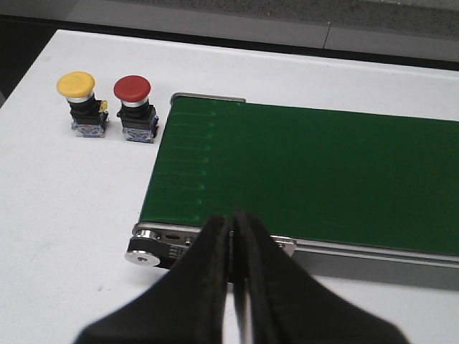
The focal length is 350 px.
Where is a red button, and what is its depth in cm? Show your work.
Position in the image: (131, 89)
Endpoints: (114, 88), (150, 88)
Apparent size = 150 - 114 = 36 px
True size ~ 3.7 cm
Distance = focal length * true size / apparent size = 350 * 3.7 / 36 = 36.0 cm
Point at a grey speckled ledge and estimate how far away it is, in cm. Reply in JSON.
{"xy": [402, 28], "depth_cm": 48.6}
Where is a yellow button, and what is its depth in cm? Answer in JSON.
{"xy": [75, 84], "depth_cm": 37.2}
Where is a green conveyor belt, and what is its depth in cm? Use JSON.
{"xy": [343, 177], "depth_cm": 32.0}
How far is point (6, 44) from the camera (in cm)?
60.5
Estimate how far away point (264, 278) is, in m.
0.072
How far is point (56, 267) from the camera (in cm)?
32.7
